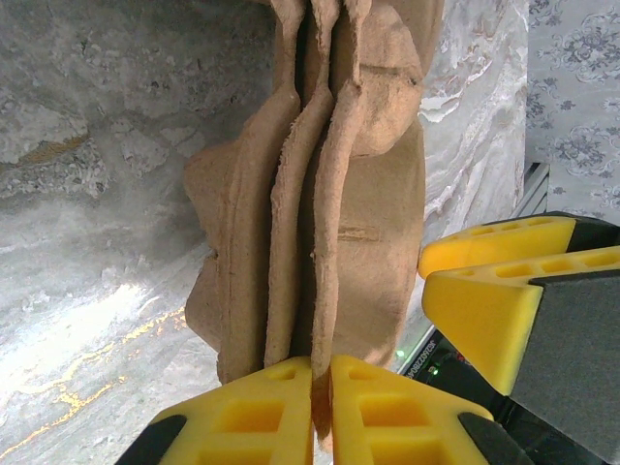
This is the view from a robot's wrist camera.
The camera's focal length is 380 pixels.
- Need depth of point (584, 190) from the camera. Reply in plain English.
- From where the picture was taken, point (584, 190) is about 46.8 cm away.
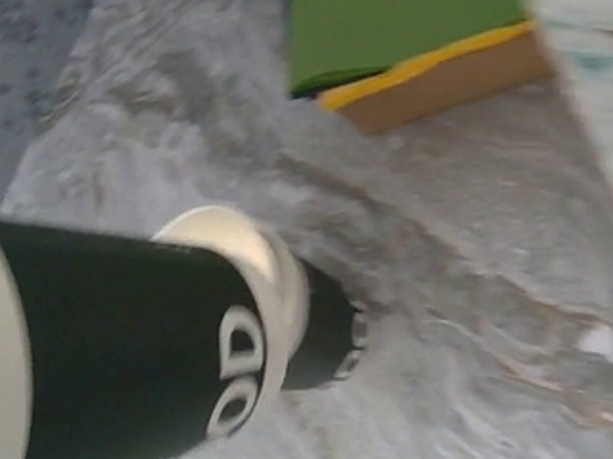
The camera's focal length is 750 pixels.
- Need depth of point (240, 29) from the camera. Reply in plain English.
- From where the picture was taken, point (240, 29) is about 57.8 cm away.
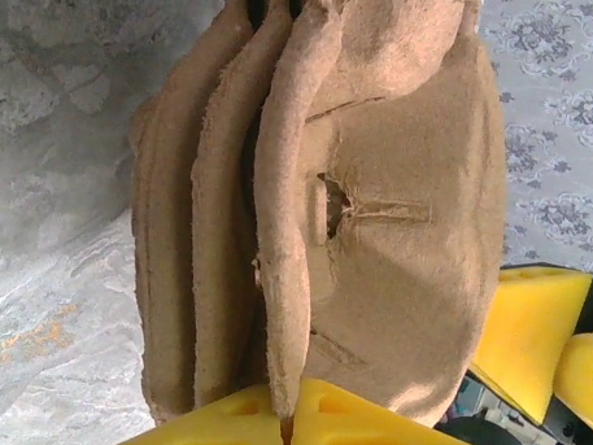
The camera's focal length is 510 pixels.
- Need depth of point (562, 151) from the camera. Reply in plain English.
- From where the picture was taken, point (562, 151) is about 48.7 cm away.
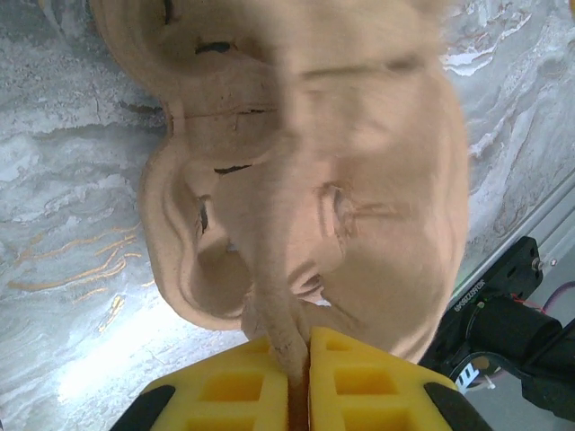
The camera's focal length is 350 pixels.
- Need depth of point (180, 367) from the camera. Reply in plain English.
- From where the picture was taken, point (180, 367) is about 22.4 cm away.
